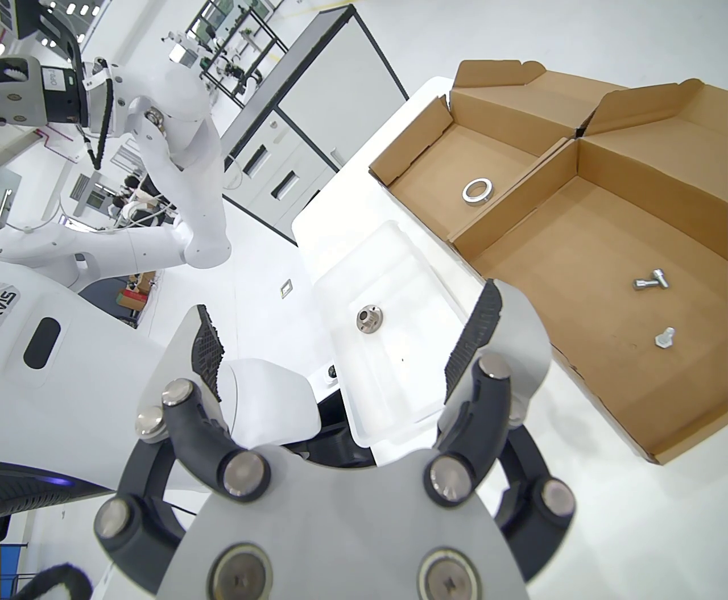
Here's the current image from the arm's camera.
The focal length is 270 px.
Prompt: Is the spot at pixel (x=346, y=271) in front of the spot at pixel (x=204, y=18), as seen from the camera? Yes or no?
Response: Yes.

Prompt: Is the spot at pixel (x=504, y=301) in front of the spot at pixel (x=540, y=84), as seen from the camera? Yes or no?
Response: Yes.

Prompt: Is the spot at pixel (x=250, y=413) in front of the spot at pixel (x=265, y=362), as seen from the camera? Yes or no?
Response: Yes.

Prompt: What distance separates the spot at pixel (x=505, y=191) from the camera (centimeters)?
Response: ~37.3 cm.

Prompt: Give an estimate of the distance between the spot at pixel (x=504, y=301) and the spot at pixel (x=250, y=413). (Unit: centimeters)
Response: ~46.6 cm.

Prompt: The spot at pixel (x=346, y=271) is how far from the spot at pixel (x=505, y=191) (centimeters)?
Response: ~29.3 cm.

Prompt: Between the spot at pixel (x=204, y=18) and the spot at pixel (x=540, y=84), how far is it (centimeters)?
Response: ~613.5 cm.

